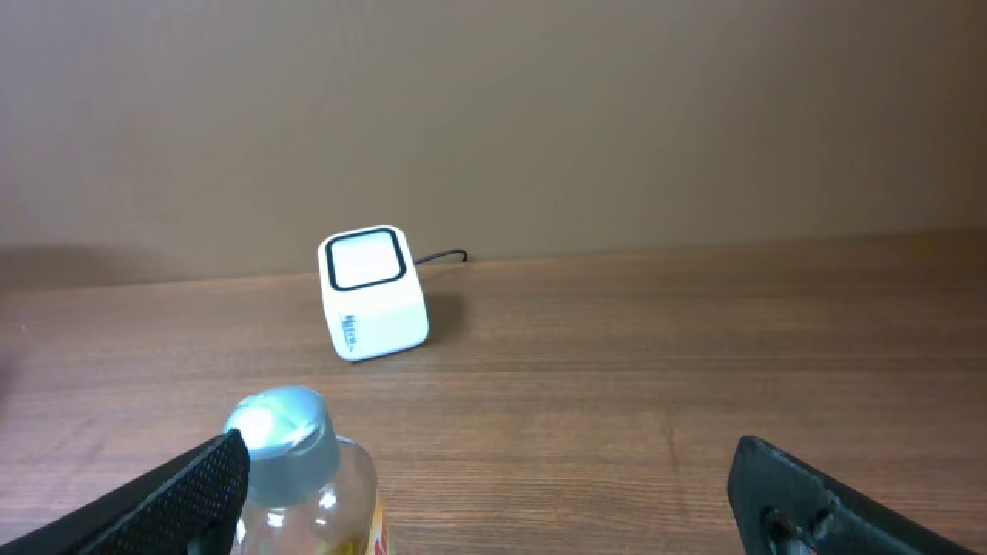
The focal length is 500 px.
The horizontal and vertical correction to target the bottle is 5.5cm left and 5.9cm down.
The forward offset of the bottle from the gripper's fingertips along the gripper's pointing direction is 3.9cm.
